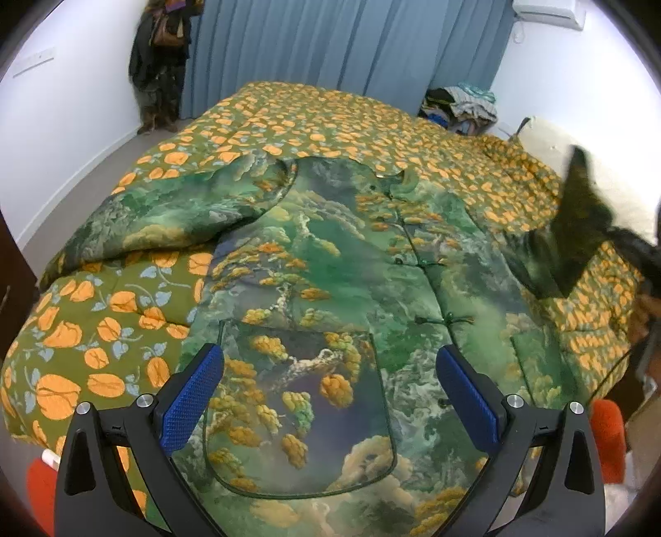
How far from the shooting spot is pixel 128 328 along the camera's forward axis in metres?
0.201

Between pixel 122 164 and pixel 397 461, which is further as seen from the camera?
pixel 122 164

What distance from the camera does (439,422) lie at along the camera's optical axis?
0.173 m

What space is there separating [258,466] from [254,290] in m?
0.156

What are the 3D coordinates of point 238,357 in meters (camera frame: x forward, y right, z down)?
(0.182, -0.070, 0.066)

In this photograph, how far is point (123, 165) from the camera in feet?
3.996

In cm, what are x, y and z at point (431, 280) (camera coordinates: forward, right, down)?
(30.9, 13.3, 1.0)

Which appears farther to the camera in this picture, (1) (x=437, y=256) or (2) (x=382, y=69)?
(2) (x=382, y=69)

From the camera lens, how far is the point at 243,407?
155 millimetres

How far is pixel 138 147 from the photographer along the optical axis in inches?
55.47

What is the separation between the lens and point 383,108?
1.289m

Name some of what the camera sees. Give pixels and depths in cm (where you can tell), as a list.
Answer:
- jacket (351, 269): 29.2 cm
- bed (289, 112): 80.0 cm
- orange-leaf quilt (83, 331)

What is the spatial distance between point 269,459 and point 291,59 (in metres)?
2.476

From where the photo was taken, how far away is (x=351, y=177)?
0.450 meters

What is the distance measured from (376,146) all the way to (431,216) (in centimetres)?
40.5

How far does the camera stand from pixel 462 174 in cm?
80.5

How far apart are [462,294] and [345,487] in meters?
0.261

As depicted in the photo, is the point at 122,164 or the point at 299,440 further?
the point at 122,164
